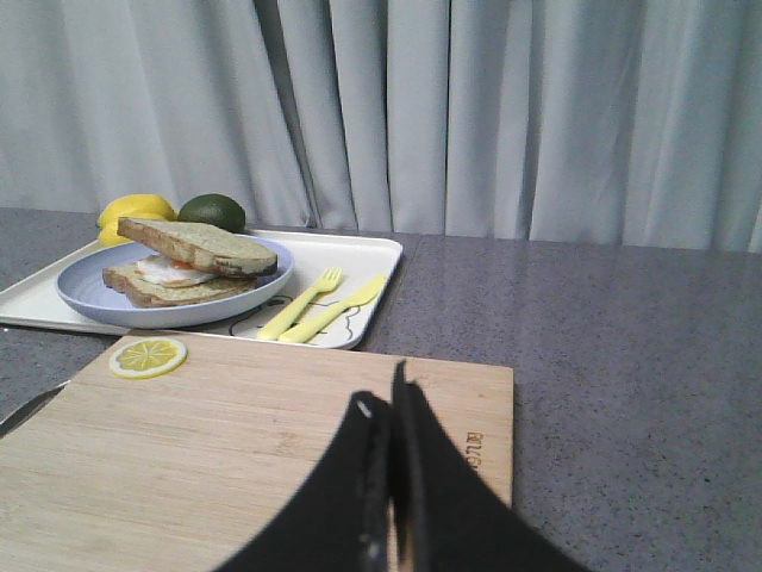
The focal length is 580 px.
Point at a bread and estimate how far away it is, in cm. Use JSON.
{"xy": [216, 250], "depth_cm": 54.6}
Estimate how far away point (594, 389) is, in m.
0.456
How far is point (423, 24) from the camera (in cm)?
67.2
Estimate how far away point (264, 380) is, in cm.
44.2
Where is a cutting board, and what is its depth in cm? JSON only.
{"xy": [157, 473], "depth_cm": 35.6}
